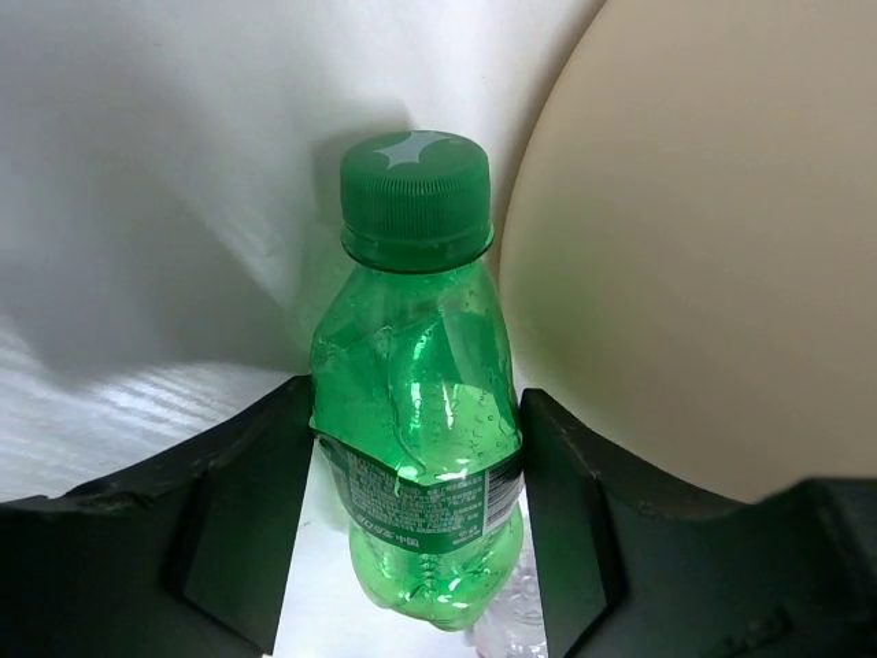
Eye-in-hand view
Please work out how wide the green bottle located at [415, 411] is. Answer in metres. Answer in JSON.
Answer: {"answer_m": 0.045}
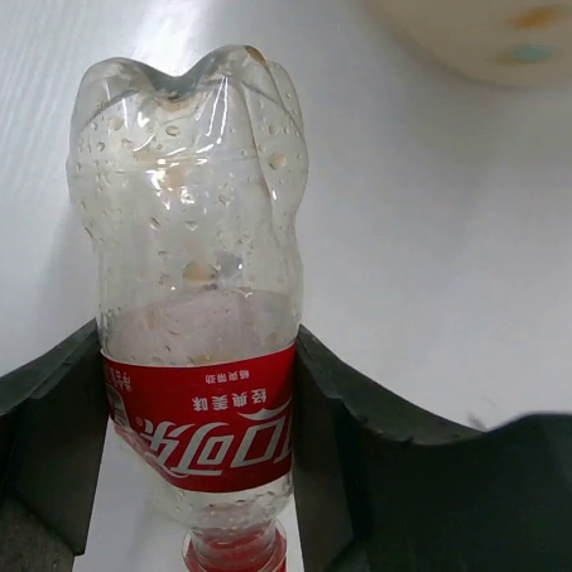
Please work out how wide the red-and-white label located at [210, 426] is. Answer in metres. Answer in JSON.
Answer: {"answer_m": 0.044}
